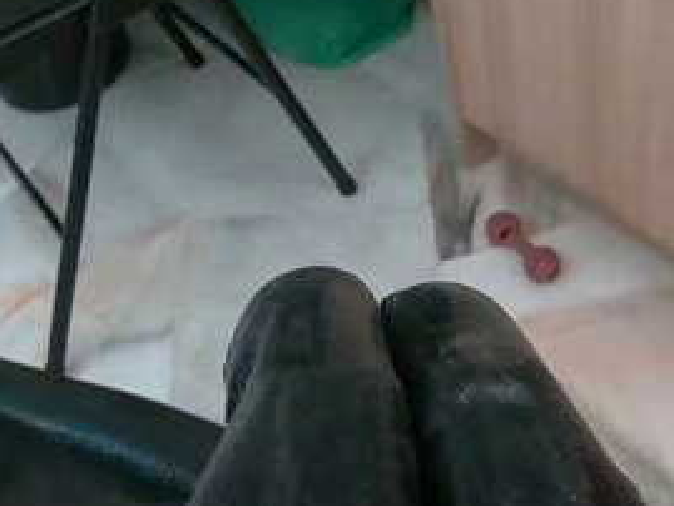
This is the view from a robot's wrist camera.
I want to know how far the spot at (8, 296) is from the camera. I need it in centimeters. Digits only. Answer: 131.4
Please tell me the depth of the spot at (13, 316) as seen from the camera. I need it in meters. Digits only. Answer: 1.284
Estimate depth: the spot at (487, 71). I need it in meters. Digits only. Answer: 1.093
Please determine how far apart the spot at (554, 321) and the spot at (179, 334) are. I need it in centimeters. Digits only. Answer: 43.5
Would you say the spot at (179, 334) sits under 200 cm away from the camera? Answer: Yes
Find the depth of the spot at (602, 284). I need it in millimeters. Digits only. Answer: 1092
